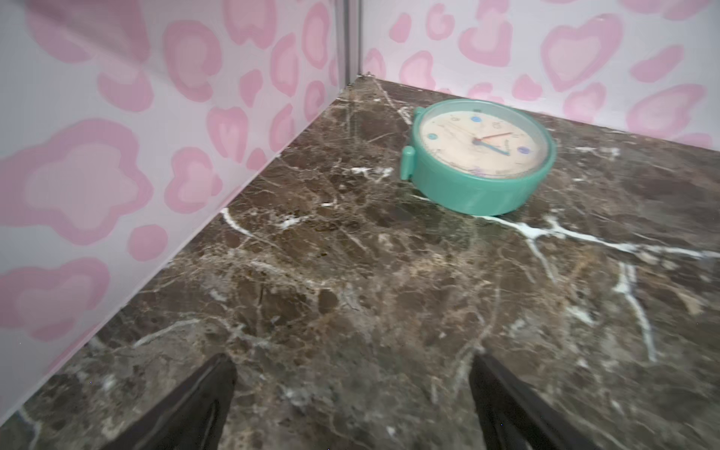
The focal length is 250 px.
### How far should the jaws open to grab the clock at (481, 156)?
approximately 0.11 m

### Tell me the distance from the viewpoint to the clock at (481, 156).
approximately 0.22 m

